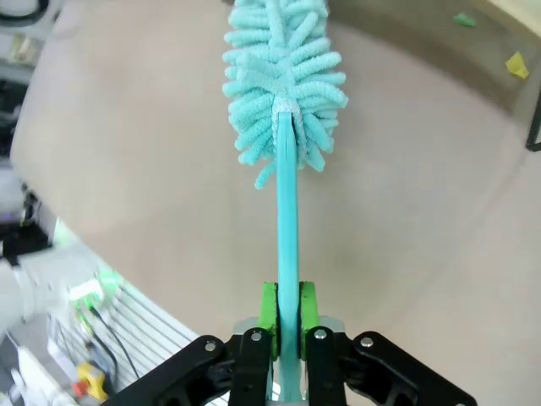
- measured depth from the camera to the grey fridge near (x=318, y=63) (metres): can't see any grey fridge
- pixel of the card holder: can't see any card holder
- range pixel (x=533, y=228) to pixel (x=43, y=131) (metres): 0.752
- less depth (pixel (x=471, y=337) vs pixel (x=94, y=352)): pixel (x=471, y=337)
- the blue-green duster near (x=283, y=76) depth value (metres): 0.137
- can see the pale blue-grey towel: no
